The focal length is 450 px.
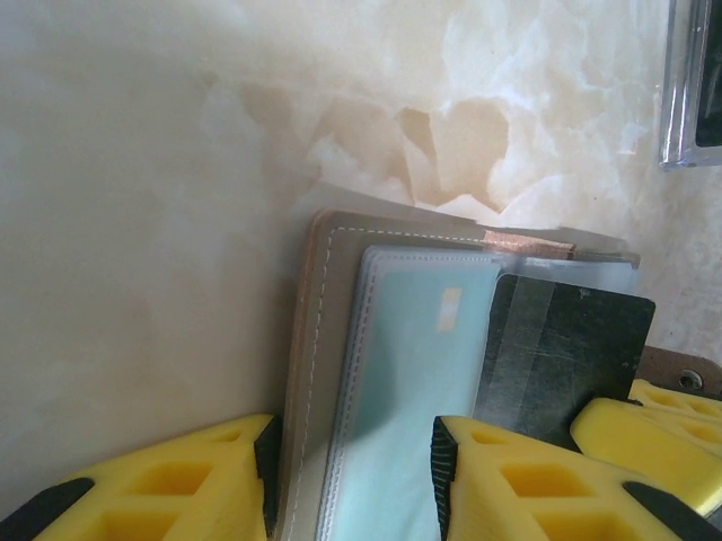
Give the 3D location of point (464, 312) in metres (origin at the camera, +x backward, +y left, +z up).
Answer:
(-0.110, -0.028, -0.010)

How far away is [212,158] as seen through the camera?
73 millimetres

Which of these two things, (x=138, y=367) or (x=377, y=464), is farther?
(x=377, y=464)

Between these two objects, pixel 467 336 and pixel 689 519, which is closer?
pixel 689 519

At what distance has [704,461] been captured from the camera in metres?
0.11

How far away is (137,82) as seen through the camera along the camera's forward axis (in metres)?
0.06

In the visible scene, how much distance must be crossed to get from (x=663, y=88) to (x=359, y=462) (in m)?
0.18

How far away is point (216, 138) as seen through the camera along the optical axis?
7.3 cm

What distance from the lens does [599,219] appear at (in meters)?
0.16

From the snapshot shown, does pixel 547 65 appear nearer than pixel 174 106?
No

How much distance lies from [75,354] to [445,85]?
3.58 inches

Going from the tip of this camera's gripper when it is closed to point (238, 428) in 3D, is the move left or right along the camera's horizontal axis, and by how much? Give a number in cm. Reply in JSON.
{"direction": "left", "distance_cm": 2.2}

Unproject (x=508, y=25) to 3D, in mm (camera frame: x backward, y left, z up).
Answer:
(-109, -38, 62)

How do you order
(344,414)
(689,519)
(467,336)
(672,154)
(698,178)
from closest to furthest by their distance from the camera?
(689,519)
(344,414)
(467,336)
(672,154)
(698,178)

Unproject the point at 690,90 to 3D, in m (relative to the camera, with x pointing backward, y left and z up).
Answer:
(-0.174, -0.134, 0.073)

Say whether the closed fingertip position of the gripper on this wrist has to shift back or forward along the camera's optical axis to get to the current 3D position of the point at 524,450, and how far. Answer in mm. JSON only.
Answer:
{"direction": "back", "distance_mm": 21}

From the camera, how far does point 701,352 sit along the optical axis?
303mm

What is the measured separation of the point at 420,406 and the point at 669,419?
0.260ft

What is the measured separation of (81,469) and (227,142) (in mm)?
58

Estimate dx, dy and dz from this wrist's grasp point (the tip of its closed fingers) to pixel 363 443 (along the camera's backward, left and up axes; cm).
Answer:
(-0.5, -0.1, -0.3)

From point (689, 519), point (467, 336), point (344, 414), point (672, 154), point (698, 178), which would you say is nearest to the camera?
point (689, 519)

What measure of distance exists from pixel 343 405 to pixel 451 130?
6.8cm

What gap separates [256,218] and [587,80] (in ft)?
0.39

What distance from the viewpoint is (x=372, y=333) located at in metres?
0.09

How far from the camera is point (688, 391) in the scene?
15.7 centimetres

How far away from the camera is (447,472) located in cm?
8.3

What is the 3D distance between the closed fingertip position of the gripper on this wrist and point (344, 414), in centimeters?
0.6
